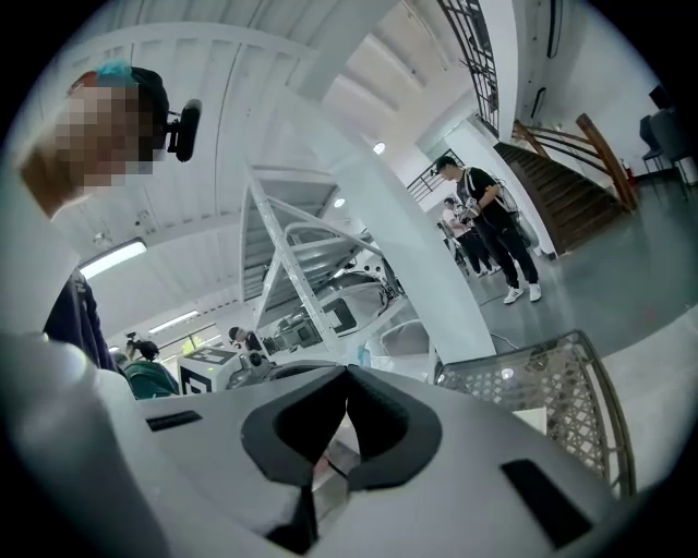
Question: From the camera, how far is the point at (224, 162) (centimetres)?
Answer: 114.4 centimeters

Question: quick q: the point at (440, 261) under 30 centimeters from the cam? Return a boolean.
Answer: False

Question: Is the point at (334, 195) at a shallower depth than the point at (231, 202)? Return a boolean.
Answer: True

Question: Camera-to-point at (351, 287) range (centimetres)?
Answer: 70.1 centimeters

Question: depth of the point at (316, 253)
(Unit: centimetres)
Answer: 83.3 centimeters

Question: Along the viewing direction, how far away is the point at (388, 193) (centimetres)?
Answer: 66.2 centimeters

